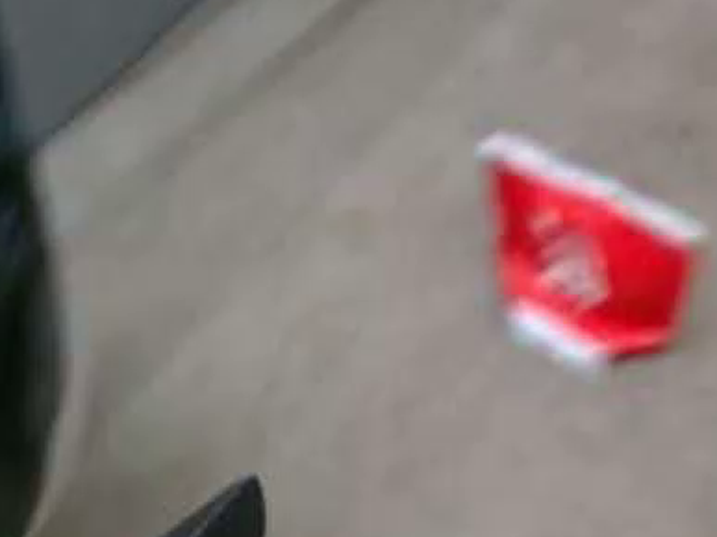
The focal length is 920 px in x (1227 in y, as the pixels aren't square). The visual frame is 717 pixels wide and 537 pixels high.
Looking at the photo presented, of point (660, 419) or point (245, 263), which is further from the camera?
point (245, 263)

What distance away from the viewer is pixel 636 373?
0.588 metres

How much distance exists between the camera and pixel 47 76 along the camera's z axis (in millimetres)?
953

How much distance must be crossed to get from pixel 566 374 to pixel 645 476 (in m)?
0.089

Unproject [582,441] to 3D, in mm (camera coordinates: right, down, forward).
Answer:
(143, 83, 564)

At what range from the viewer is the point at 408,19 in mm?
976

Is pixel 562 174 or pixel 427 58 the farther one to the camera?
pixel 427 58

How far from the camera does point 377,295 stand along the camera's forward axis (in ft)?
2.315

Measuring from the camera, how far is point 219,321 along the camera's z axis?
732 mm

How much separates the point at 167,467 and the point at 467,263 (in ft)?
0.780

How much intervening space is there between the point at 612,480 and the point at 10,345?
0.331 meters

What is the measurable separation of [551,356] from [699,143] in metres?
0.226

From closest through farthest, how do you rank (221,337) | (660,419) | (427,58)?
(660,419) < (221,337) < (427,58)

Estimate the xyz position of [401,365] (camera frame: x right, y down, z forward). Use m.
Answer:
(0.033, 0.051, 0.649)

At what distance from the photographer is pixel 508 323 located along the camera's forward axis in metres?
0.649

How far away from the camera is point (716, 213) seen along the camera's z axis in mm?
667

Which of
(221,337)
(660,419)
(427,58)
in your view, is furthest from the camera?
(427,58)

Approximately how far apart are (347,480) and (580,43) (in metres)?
0.442

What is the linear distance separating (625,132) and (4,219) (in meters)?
0.532

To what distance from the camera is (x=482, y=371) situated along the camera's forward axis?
626 mm

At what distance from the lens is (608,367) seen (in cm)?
59.7

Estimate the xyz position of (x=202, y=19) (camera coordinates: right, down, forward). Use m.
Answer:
(-0.163, -0.206, 1.072)
